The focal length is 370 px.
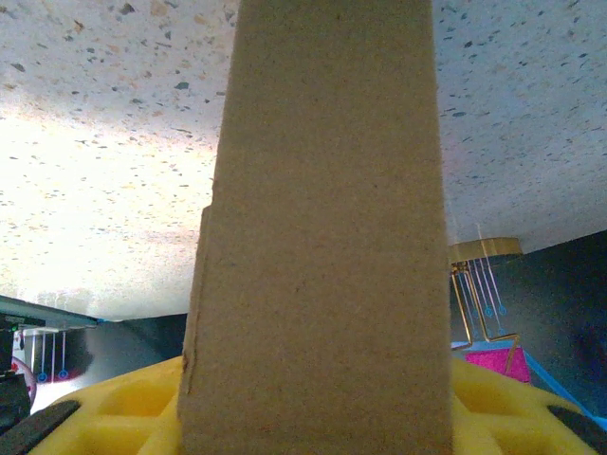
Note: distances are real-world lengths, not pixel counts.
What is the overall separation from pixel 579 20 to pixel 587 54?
21 mm

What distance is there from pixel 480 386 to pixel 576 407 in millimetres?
16

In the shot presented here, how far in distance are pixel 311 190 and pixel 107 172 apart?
12.1 centimetres

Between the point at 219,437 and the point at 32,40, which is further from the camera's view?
the point at 32,40

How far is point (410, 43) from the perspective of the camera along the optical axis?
7.2 centimetres

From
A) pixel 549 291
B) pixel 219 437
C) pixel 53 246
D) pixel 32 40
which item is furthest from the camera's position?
pixel 549 291

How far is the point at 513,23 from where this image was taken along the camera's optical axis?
103 millimetres

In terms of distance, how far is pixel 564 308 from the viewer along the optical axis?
0.550 meters

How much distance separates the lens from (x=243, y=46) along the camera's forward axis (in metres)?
0.072

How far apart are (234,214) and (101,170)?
0.369ft

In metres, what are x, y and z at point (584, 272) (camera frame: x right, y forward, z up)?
(0.397, 0.516, -0.064)

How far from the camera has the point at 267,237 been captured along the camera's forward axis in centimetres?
6.4

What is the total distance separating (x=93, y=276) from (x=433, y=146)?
0.343 m

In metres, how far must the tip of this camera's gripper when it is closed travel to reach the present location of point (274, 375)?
0.035

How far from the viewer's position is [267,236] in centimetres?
6.4

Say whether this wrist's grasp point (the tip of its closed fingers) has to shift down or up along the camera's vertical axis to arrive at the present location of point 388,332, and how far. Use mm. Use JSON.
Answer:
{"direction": "up", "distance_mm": 17}

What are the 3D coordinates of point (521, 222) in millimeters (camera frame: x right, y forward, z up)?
(214, 360, 5)

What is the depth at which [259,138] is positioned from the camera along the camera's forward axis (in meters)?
0.068

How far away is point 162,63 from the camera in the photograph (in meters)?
0.099

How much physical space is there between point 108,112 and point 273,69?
0.236 ft

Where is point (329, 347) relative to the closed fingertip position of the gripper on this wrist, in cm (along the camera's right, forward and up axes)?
(0.3, -3.2, 1.4)

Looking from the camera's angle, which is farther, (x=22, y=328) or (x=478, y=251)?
(x=22, y=328)

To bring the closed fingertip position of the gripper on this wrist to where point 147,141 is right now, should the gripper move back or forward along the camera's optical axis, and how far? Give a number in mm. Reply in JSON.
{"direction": "forward", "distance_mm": 42}

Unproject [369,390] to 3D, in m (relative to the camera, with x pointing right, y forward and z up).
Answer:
(0.011, 0.059, -0.026)

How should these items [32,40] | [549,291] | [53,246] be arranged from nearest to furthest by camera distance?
1. [32,40]
2. [53,246]
3. [549,291]

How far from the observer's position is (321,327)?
61 mm

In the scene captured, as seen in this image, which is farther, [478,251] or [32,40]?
[478,251]
